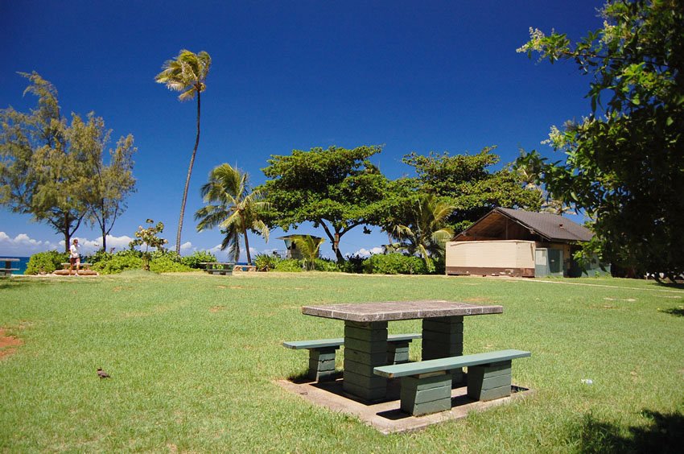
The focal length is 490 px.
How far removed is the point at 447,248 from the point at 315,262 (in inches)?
380

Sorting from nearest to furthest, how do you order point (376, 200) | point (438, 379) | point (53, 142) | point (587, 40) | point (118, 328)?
point (587, 40), point (438, 379), point (118, 328), point (53, 142), point (376, 200)

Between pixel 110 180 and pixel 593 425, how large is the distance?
35.6 metres

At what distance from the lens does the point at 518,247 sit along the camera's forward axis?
31453 millimetres

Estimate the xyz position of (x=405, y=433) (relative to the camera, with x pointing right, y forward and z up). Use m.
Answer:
(0.53, 4.09, -1.73)

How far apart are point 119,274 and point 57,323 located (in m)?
16.2

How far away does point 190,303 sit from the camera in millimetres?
12516

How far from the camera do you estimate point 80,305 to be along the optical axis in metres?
11.6

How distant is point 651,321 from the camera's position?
11570 millimetres

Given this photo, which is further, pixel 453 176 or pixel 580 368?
pixel 453 176

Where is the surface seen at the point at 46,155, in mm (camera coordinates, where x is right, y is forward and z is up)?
(-19177, 31578, 4618)

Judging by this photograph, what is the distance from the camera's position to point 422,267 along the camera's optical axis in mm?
34906

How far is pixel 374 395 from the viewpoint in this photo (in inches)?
199

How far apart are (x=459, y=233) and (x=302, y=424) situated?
123 feet

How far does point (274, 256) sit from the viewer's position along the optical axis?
35375 millimetres

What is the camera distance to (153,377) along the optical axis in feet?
18.5

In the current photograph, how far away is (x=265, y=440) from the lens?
12.7 ft

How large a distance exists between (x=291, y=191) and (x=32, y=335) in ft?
98.8

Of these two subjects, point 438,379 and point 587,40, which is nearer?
point 587,40

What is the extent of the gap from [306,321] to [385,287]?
991 cm

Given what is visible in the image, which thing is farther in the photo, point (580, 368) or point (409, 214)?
point (409, 214)

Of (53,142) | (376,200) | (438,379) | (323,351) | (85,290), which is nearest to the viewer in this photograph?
(438,379)

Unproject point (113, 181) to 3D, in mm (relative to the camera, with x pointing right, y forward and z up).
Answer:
(-16119, 34406, 3212)
